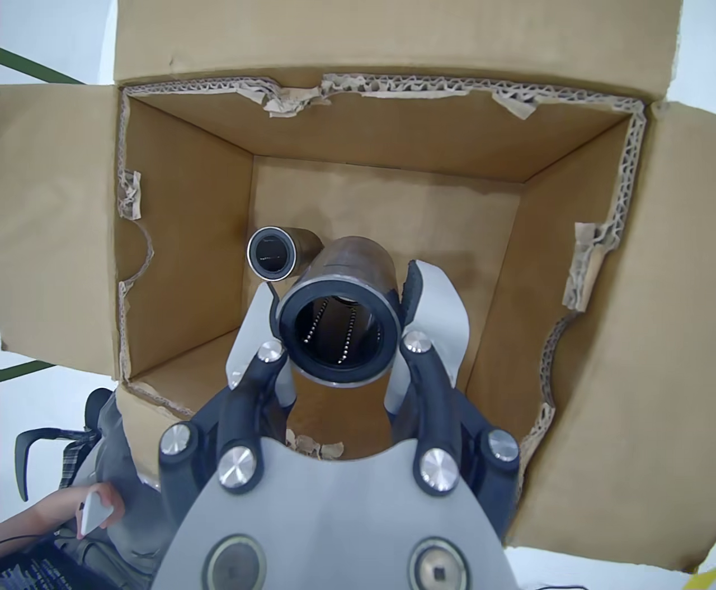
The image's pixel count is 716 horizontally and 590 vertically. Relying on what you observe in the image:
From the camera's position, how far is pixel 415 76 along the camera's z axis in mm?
116

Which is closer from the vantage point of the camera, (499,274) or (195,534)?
(195,534)

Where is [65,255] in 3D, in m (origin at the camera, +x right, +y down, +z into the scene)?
(-0.215, -0.021, 0.191)

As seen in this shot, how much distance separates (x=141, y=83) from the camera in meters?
0.163

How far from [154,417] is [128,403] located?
30 mm

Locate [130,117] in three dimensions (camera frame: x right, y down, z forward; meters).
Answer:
(-0.152, -0.117, 0.176)

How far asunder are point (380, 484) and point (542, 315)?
14.5 centimetres

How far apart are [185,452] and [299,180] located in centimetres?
28.3

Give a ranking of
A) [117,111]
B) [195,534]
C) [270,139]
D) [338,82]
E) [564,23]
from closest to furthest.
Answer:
[195,534] → [564,23] → [338,82] → [117,111] → [270,139]

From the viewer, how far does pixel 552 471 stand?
0.411 ft

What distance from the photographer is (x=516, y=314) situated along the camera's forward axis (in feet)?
0.627

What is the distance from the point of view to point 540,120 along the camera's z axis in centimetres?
12.0

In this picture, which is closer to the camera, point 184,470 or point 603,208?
point 184,470

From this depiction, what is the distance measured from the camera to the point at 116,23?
15.1cm

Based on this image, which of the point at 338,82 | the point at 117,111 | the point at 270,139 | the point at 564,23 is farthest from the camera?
the point at 270,139

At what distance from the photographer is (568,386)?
12.1 centimetres

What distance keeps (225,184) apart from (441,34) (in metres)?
0.241

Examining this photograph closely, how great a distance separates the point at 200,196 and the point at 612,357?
31.6 cm

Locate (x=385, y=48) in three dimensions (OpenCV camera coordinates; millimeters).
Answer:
(17, -104, 112)

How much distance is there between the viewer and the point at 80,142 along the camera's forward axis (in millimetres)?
174

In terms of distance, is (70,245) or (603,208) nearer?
(603,208)

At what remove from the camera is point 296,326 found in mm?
108

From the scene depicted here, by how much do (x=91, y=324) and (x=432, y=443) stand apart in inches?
10.43
